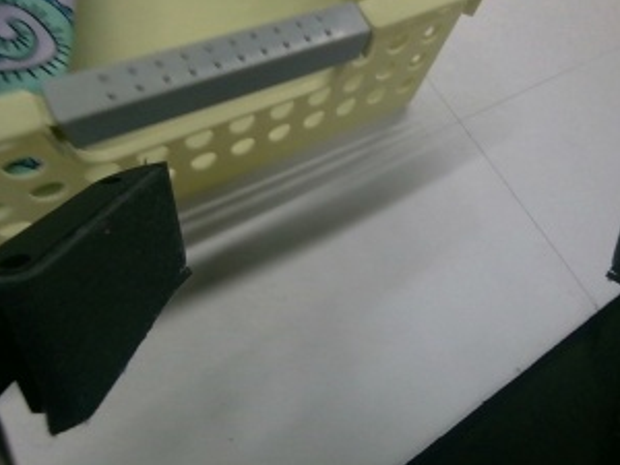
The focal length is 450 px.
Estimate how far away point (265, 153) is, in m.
0.177
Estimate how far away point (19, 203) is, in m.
0.123
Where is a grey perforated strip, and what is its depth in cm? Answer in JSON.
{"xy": [209, 63], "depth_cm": 10.3}
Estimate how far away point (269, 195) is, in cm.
18.2
